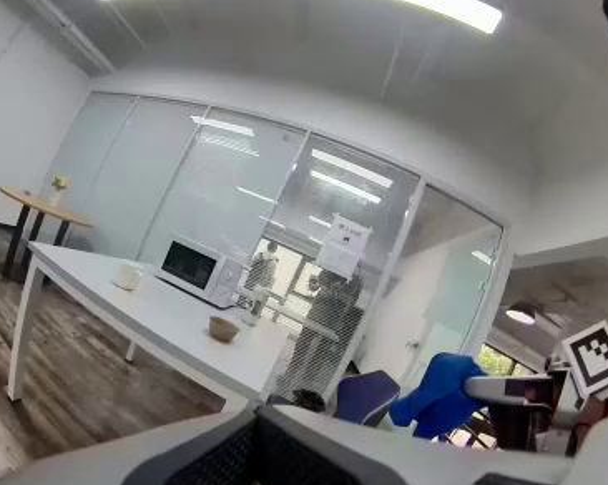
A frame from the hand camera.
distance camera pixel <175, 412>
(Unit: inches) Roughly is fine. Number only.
45
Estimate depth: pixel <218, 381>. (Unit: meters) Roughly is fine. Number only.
0.51
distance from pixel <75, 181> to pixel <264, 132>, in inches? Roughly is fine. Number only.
90
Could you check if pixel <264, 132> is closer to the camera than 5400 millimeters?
yes
